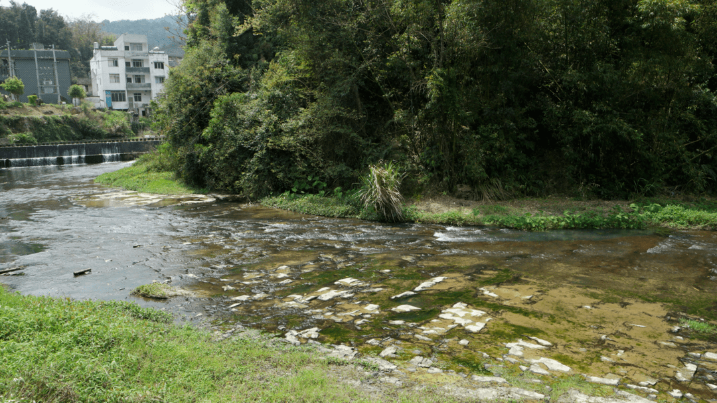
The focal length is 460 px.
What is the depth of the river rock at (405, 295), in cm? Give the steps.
Opposite edges: (390, 298), (415, 292)
Real size ~ 36.6 cm
Size in pixels = sqrt((415 - 390)**2 + (298 - 292)**2) = 26 px
Depth = focal length * real size / size in pixels = 460 * 36.6 / 26 = 647.5 cm
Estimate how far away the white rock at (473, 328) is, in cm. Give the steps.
Opposite edges: (465, 329), (485, 323)
Real size ~ 24.2 cm
Size in pixels = sqrt((485 - 465)**2 + (329 - 323)**2) = 21 px
Depth = focal length * real size / size in pixels = 460 * 24.2 / 21 = 530.1 cm
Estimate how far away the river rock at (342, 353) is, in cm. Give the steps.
Opposite edges: (327, 354), (357, 351)
Real size ~ 30.6 cm
Size in pixels = sqrt((357 - 327)**2 + (354 - 351)**2) = 30 px
Depth = focal length * real size / size in pixels = 460 * 30.6 / 30 = 469.2 cm
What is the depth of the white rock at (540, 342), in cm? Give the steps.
Opposite edges: (525, 336), (552, 344)
Real size ~ 29.9 cm
Size in pixels = sqrt((552 - 525)**2 + (344 - 336)**2) = 28 px
Depth = focal length * real size / size in pixels = 460 * 29.9 / 28 = 491.2 cm
